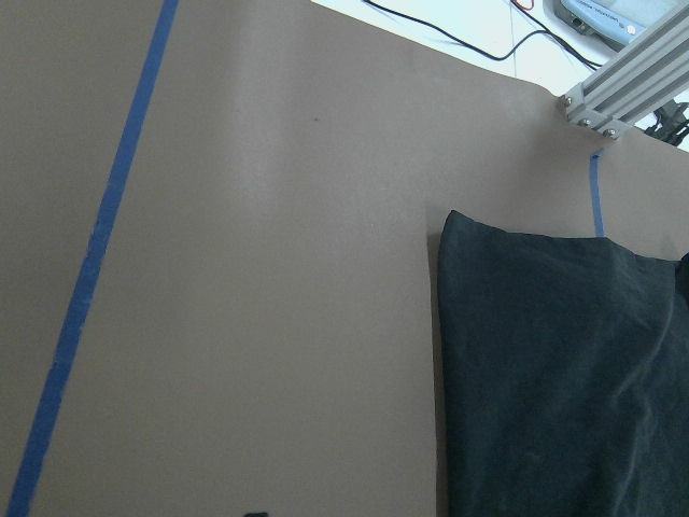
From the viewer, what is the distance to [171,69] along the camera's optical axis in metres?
0.348

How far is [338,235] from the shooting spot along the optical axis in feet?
1.160

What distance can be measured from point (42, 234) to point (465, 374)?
10.96 inches

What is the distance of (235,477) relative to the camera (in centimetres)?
27.7

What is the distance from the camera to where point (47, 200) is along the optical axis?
289 millimetres

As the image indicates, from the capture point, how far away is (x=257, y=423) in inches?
11.44

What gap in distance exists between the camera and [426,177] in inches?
15.83

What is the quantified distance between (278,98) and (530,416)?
29.5 cm

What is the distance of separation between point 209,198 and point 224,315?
3.07 inches

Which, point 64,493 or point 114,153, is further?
point 114,153

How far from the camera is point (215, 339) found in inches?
11.72

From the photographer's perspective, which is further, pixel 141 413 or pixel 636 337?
pixel 636 337

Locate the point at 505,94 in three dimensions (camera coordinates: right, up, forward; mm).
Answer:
(151, 157, 470)

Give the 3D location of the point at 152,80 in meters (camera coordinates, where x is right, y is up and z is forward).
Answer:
(-0.131, 0.123, 0.339)

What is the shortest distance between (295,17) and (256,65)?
64 millimetres

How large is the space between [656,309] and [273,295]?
34.6cm

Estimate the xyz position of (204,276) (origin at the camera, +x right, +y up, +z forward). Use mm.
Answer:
(-87, -9, 308)

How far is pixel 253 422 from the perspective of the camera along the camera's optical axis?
290mm

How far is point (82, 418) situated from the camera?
0.850 feet

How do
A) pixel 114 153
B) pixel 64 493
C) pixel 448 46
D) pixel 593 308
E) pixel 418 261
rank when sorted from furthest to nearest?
pixel 448 46, pixel 593 308, pixel 418 261, pixel 114 153, pixel 64 493

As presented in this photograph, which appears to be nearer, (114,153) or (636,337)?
(114,153)

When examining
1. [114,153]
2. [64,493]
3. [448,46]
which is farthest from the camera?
[448,46]

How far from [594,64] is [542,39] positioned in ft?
0.310
